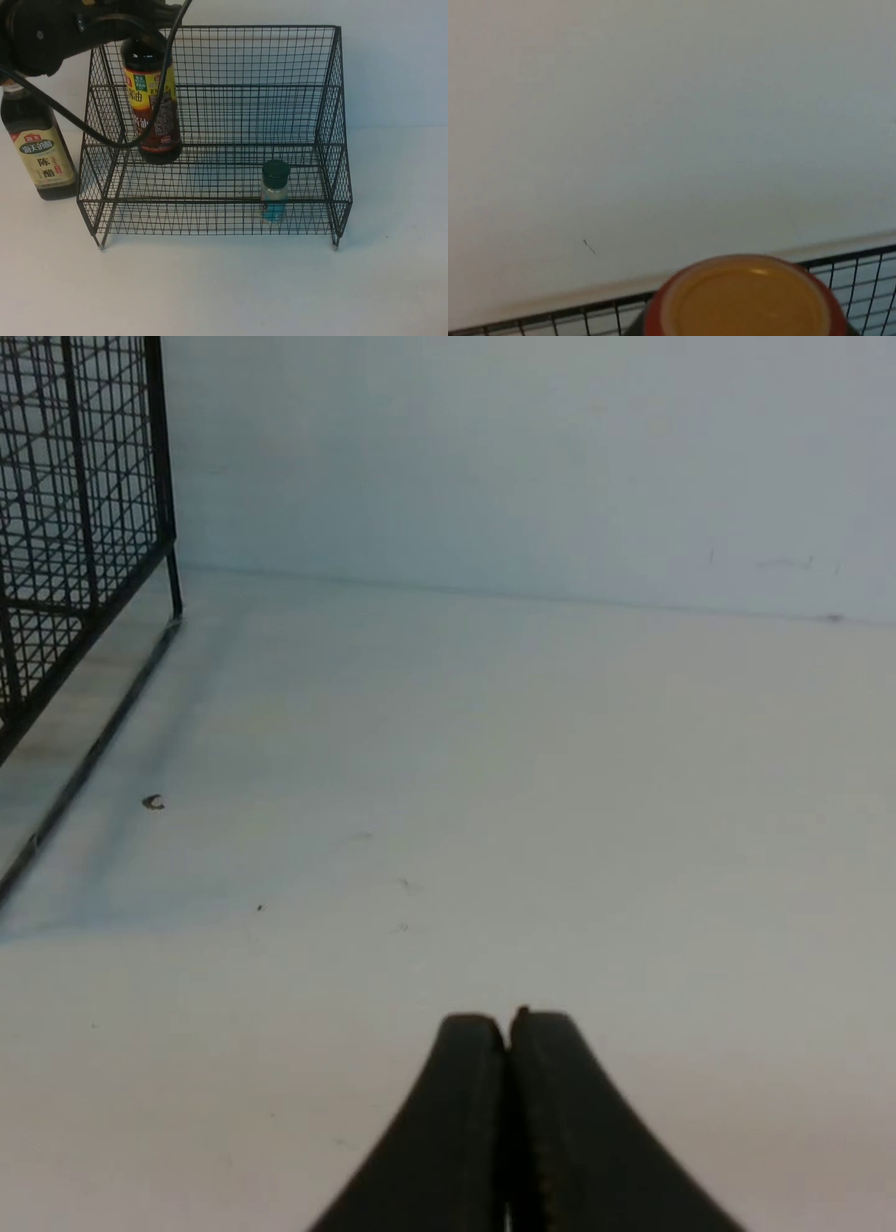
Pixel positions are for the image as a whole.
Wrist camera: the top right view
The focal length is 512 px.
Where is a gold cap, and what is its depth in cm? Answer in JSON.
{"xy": [745, 318], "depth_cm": 8.5}
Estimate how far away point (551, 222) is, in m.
0.250
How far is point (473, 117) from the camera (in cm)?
20.7
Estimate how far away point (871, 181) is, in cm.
30.0
